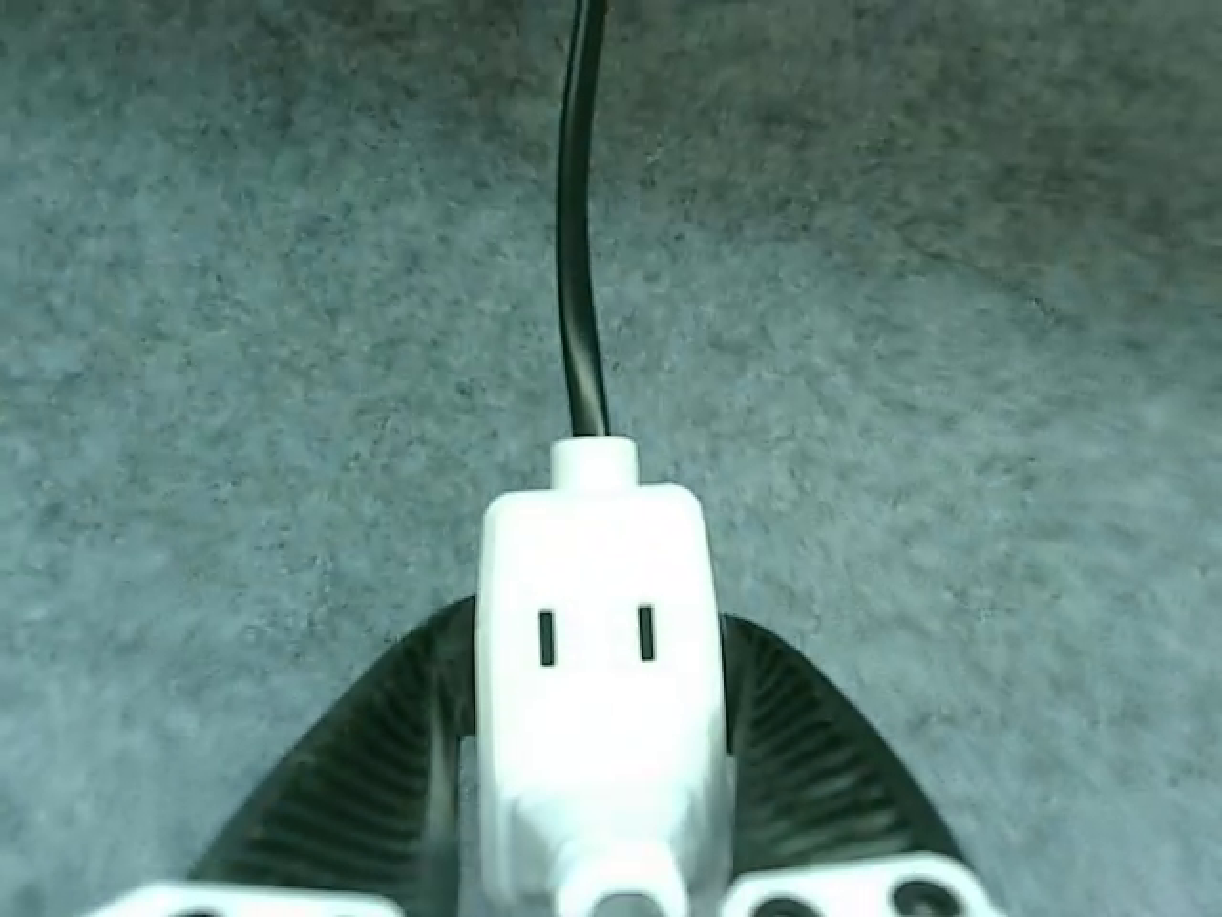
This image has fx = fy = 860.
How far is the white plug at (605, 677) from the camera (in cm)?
10.6
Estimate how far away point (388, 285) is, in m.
0.198
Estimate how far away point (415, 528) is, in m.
0.183
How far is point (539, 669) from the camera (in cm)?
10.7
